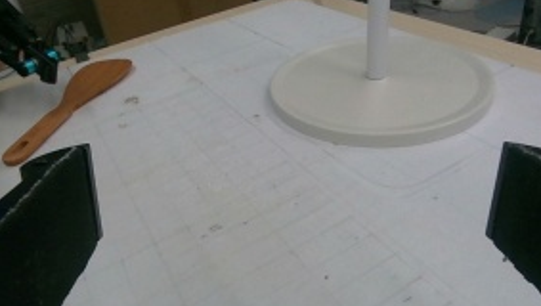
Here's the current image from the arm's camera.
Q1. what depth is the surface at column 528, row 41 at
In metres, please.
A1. 1.579 metres

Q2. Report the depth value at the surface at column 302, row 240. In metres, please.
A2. 0.263 metres

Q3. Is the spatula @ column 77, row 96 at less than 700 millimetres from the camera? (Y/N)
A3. Y

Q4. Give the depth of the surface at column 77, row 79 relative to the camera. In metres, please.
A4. 0.515 metres

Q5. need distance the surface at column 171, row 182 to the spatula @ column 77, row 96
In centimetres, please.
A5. 22.5 centimetres

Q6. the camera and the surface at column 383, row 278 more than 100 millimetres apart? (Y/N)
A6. Y

